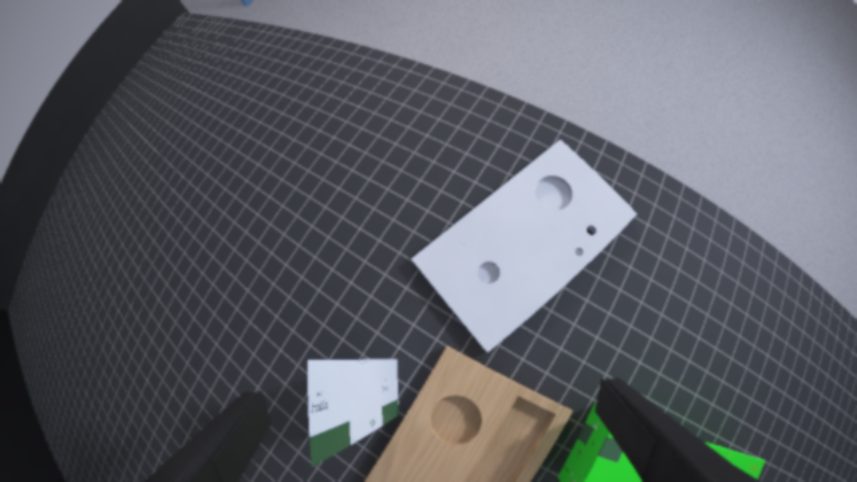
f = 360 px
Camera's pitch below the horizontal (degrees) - 70°
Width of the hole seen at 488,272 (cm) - 1.8cm
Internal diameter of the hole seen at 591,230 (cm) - 0.9cm
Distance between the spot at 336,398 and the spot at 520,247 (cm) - 17.8cm
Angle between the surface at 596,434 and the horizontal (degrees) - 90°
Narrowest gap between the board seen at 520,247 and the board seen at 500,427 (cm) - 1.0cm
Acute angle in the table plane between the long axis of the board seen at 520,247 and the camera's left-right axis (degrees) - 38°
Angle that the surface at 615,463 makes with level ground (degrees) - 0°
